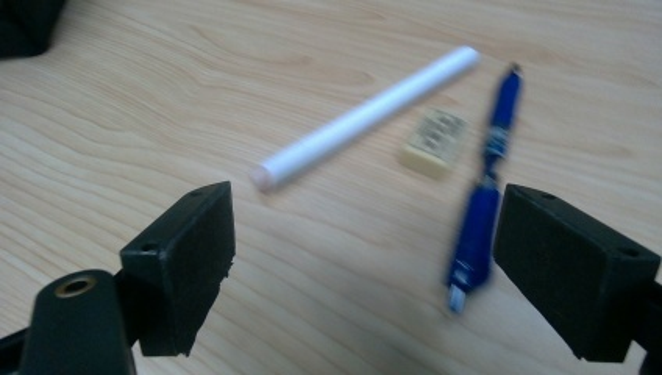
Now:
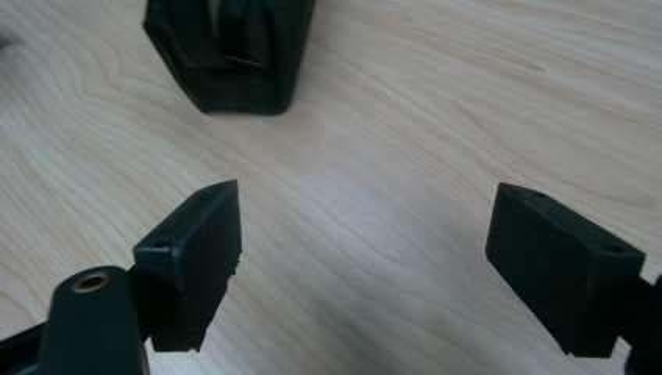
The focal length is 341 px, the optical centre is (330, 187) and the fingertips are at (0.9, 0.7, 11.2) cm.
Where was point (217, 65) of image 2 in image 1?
out of view
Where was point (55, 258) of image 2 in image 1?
out of view
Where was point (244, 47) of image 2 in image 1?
out of view
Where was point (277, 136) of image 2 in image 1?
[37, 70]
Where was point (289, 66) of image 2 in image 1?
[30, 10]
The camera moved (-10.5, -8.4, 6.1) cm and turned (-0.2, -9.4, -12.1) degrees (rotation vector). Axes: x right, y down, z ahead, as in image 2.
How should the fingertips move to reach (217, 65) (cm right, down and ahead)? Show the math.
Match in image 1: out of view, so can't triangulate
Depth by eye ≈ 16.2 cm
Right of the camera = (x − centre x) × depth / focal length = (217 − 330) × 16.2 / 341 = -5.4 cm
Down from the camera = (y − centre y) × depth / focal length = (65 − 187) × 16.2 / 341 = -5.8 cm
Offset = (right, down, depth) − fingertips = (-5.4, -5.8, 16.2) − (0.9, 0.7, 11.2) = (-6.3, -6.5, 5.0) cm
Between the fingers? no
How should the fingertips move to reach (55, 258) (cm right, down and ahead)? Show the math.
Match in image 1: out of view, so can't triangulate
Depth by eye ≈ 15.4 cm
Right of the camera ≈ -12.6 cm
Down from the camera ≈ 3.3 cm
Offset = (right, down, depth) − fingertips = (-12.6, 3.3, 15.4) − (0.9, 0.7, 11.2) = (-13.5, 2.6, 4.2) cm
Between the fingers? no
